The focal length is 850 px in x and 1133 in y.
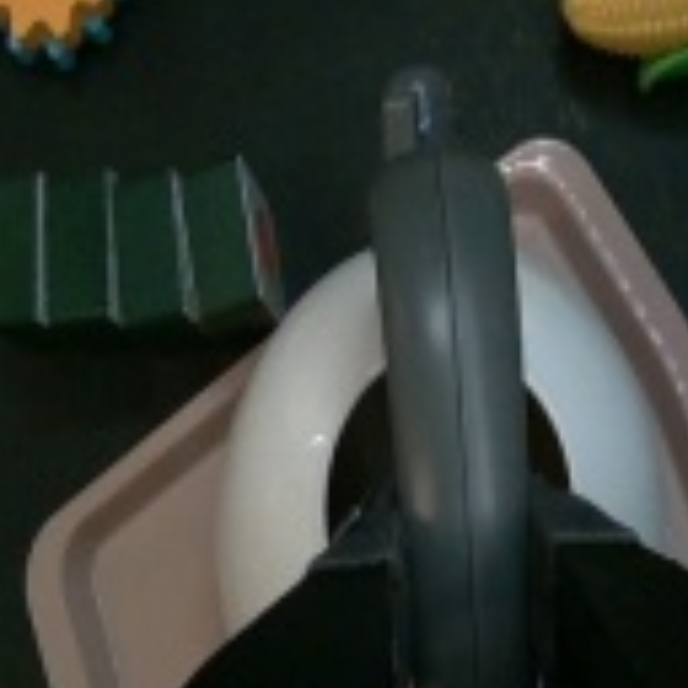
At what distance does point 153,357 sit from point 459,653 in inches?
8.20

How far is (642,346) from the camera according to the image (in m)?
0.270

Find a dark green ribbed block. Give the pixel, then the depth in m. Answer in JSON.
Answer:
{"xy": [131, 249], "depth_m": 0.279}

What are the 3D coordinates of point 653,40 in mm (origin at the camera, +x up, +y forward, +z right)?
(74, 269, 100)

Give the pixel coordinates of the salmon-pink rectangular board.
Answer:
(642,389)

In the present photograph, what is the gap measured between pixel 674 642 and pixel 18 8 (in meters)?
0.306

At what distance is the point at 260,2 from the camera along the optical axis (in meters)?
0.328

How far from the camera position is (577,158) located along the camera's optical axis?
0.287 meters

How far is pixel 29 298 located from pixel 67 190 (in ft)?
0.097

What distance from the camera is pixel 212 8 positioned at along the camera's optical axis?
33.1cm

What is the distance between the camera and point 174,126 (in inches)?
12.75

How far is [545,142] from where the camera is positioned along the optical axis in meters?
0.290

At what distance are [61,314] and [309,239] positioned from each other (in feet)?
0.278

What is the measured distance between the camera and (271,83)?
0.321m

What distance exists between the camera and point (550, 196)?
0.937ft

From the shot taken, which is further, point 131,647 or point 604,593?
point 131,647

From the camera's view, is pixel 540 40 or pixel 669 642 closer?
pixel 669 642

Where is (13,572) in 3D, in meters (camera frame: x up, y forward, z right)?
(-0.060, 0.302, -0.114)

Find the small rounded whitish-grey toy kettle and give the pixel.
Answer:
[341,464]

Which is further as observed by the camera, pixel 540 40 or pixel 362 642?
pixel 540 40
